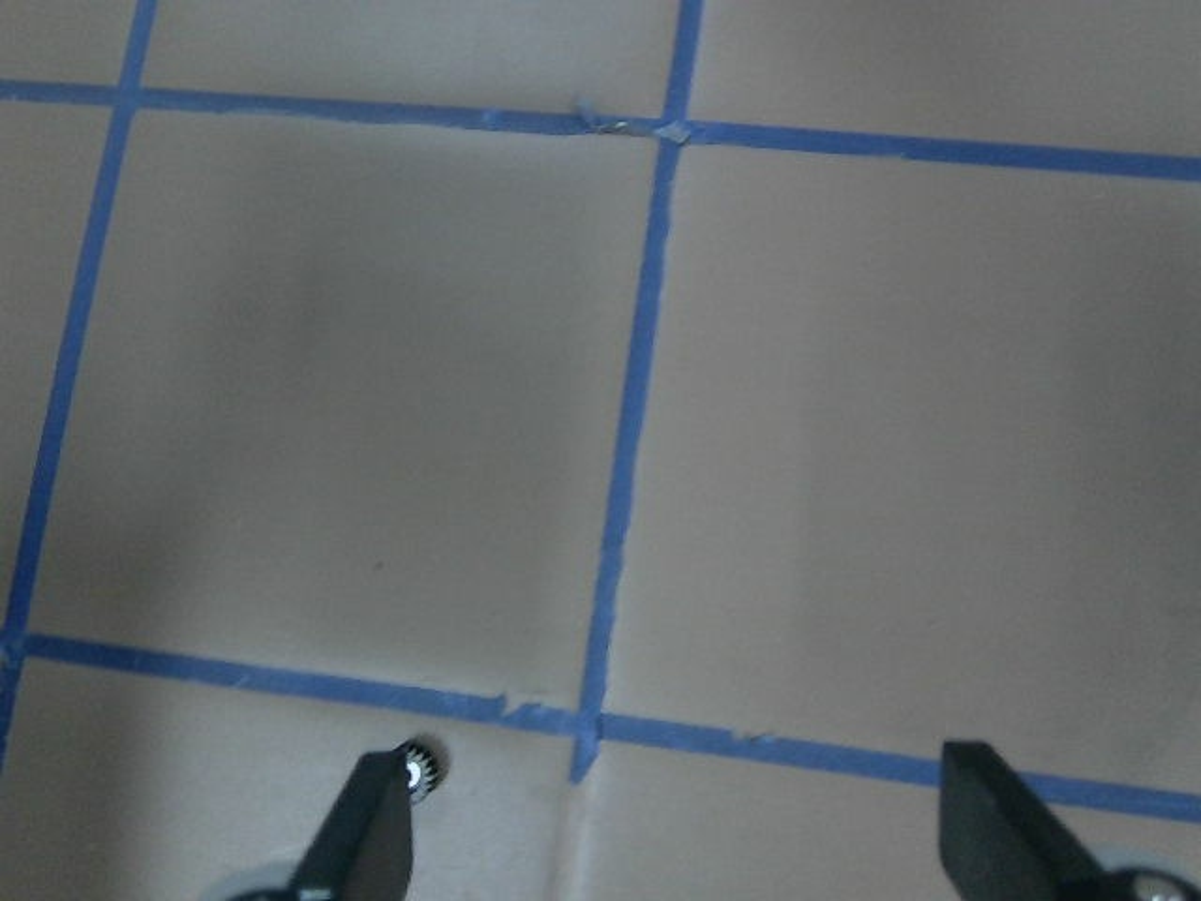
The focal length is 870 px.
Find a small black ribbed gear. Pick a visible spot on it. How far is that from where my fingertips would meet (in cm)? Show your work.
Where the fingertips would meet: pixel (670, 771), depth ≈ 16.0 cm
Small black ribbed gear: pixel (423, 764), depth ≈ 33.3 cm
Forward = object depth - fingertip depth = 33.3 - 16.0 = 17.3 cm
Right of the fingertips ≈ -8.3 cm
Down from the fingertips ≈ 6.3 cm
Total distance = √(forward² + right² + down²) = √(17.3² + (-8.3)² + 6.3²) = 20.2 cm
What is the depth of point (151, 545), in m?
0.359
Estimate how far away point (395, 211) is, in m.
0.369
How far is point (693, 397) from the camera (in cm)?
34.6
